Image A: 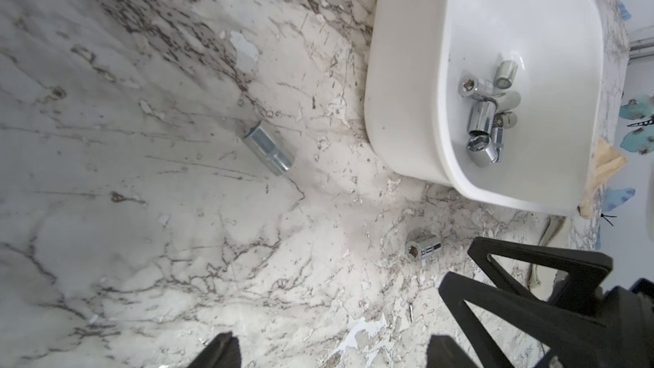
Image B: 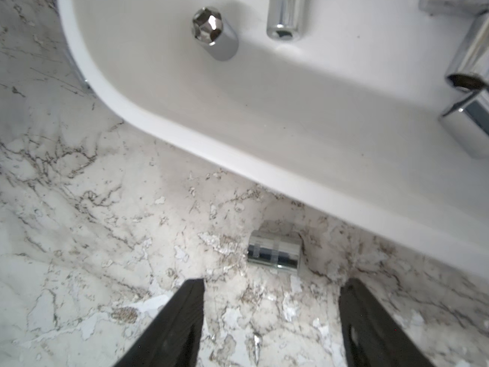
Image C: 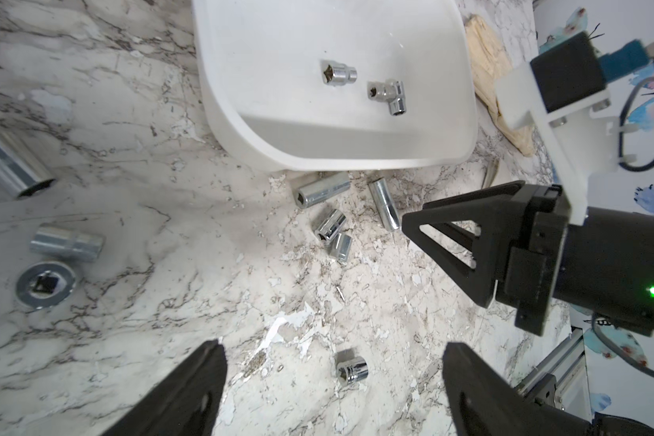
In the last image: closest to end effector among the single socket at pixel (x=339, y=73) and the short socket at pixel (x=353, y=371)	short socket
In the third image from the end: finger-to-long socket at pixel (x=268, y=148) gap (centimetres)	8.4
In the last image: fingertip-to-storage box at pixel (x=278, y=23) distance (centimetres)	22.5
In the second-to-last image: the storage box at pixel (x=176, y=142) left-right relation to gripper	left
